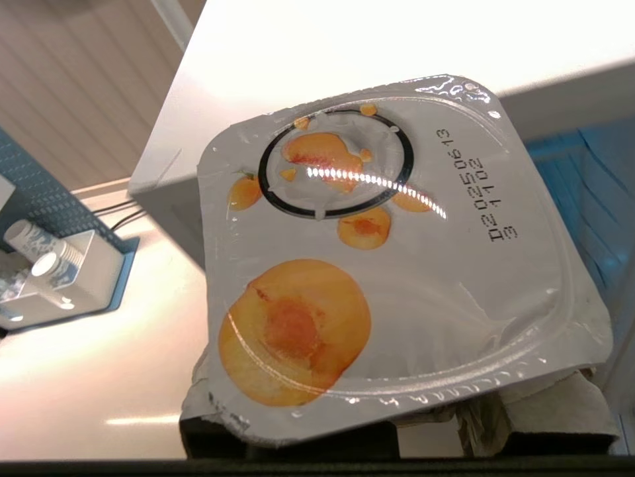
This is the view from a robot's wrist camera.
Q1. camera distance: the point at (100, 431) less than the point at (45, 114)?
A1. yes

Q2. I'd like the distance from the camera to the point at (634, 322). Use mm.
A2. Close to 348 millimeters.

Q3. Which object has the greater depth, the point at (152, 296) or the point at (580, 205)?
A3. The point at (152, 296), I'd say.

